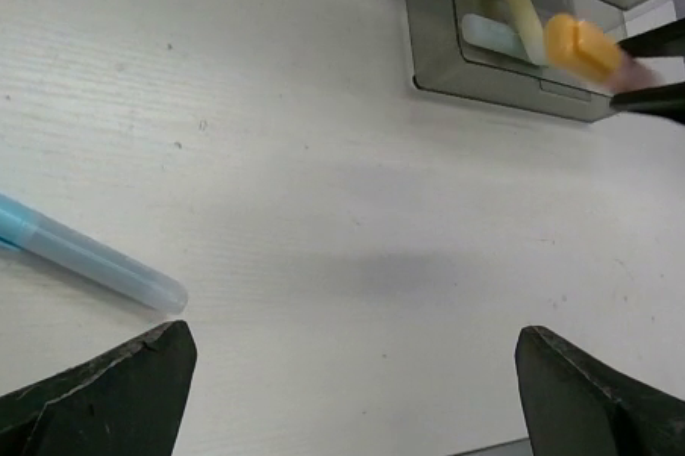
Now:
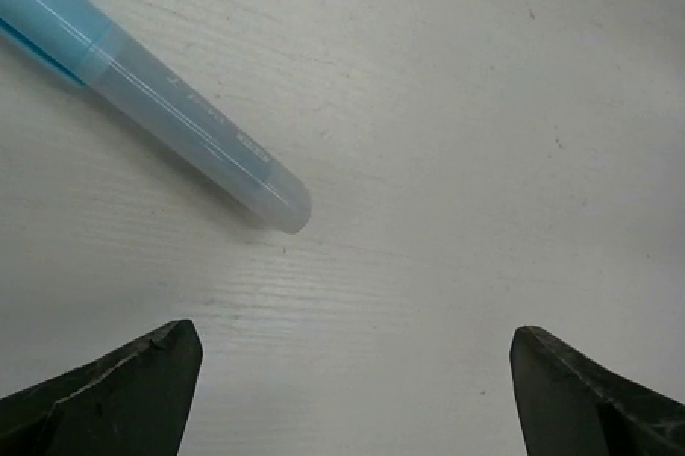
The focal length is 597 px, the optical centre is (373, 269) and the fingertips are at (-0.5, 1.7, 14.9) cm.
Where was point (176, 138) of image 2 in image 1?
[86, 267]
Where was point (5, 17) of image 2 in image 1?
out of view
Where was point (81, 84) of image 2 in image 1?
[17, 247]
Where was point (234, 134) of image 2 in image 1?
[123, 258]
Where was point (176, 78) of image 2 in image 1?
[78, 232]
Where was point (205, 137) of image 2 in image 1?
[105, 262]
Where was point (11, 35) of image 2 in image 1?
out of view
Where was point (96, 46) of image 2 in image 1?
[25, 222]
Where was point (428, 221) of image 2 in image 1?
[277, 293]
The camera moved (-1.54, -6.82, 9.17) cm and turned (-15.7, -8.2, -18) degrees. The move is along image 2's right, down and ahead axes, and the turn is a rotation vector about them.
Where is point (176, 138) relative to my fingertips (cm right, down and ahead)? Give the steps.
Match in image 1: (86, 267)
Lens distortion: small
Corrected for the turn = (86, 267) rotated by (15.7, 8.2, 18) degrees = (211, 29)
Disparity in y = 29 − 138 = -109 px
Pixels from centre = 29 − 269 = -240 px
Depth = (focal length × move down − pixels from centre × move ahead) ÷ disparity = (597 × (-6.82) − (-240) × 9.17) ÷ (-109) = (-4071.54 − (-2200.8)) ÷ (-109) = -1870.74 ÷ (-109) = 17.2 cm
Right of the camera = (x − centre x) × depth ÷ focal length = (176 − 373) × 17.2 ÷ 597 = -5.7 cm
Down from the camera = (y − centre y) × depth ÷ focal length = (138 − 269) × 17.2 ÷ 597 = -3.8 cm
From the fingertips = (right, down, depth) − fingertips = (-5.7, -3.8, 17.2) − (-0.5, 1.7, 14.9) = (-5.2, -5.5, 2.3) cm
Would the fingertips close on that exact spot? no
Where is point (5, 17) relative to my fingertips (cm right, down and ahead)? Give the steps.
Match in image 1: out of view, so can't triangulate
Depth ≈ 14.6 cm
Right of the camera ≈ -9.1 cm
Down from the camera ≈ -6.3 cm
From the fingertips = (right, down, depth) − fingertips = (-9.1, -6.3, 14.6) − (-0.5, 1.7, 14.9) = (-8.6, -8.0, -0.3) cm
Would the fingertips close on that exact spot? no
